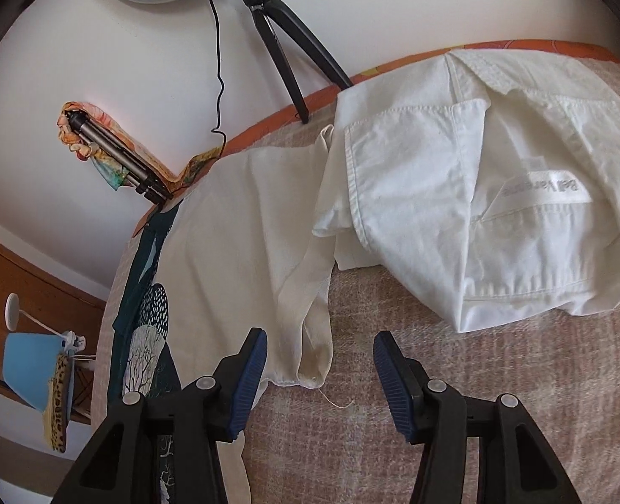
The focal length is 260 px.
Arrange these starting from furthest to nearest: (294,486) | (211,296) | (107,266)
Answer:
1. (107,266)
2. (211,296)
3. (294,486)

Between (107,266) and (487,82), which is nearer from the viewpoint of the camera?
(487,82)

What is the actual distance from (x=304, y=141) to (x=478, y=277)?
8.97 inches

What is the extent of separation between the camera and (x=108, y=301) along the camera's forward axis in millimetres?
546

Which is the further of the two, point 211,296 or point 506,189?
point 211,296

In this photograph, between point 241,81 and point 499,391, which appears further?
point 241,81

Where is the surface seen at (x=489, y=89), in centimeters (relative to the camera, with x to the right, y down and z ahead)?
(11.0, -10.3, 10.9)

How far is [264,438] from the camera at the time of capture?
0.134 m

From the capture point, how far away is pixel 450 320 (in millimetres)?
94

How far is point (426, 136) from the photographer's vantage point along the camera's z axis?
0.377ft

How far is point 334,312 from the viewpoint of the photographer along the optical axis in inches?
5.93

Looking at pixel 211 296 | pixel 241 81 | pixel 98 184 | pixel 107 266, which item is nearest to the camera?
pixel 211 296

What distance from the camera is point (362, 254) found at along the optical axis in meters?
0.139

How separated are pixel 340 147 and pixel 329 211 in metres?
0.052

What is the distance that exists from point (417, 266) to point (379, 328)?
0.047 m

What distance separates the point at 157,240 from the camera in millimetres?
384

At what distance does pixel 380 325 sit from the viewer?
5.18 inches

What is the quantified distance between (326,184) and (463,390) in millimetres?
131

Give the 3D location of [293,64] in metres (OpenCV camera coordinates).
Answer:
(-0.024, -0.266, 0.302)

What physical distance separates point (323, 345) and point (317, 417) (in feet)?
0.140

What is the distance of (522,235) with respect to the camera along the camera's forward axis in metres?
0.081

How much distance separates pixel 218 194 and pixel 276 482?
0.315 meters

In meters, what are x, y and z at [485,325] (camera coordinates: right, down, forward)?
(0.076, 0.031, 0.092)
